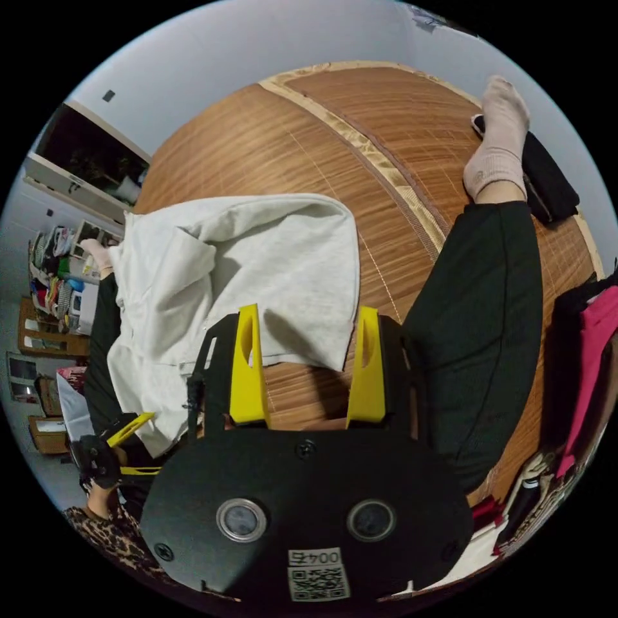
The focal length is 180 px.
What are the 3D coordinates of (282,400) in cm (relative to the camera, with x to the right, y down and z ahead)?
(-3.6, 10.9, 21.6)

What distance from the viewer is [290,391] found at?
21.5 cm

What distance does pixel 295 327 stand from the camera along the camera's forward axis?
217 mm

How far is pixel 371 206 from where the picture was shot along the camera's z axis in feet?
0.712

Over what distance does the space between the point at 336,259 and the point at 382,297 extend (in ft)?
0.236

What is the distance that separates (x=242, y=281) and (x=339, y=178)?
212 millimetres

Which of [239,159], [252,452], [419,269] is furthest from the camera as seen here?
[239,159]

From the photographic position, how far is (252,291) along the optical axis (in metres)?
0.234

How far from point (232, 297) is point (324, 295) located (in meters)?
0.127

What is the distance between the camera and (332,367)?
8.03 inches

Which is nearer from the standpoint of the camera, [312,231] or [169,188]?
[312,231]

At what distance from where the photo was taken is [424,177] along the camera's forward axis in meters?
0.207

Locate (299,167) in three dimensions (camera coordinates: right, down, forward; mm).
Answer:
(-20, -251, 247)

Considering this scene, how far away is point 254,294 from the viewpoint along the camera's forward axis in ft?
0.766

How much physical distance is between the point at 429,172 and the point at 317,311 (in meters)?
0.299

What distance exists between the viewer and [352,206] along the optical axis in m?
0.222

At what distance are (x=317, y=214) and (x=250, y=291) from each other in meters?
0.137

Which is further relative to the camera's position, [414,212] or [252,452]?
[414,212]

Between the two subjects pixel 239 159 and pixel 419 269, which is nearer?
pixel 419 269

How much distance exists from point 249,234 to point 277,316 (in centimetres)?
13.0

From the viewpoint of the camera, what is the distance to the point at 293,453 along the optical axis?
1.78 inches

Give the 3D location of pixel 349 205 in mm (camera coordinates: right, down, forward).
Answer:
(55, -152, 223)

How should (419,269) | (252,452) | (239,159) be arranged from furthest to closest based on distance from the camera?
1. (239,159)
2. (419,269)
3. (252,452)
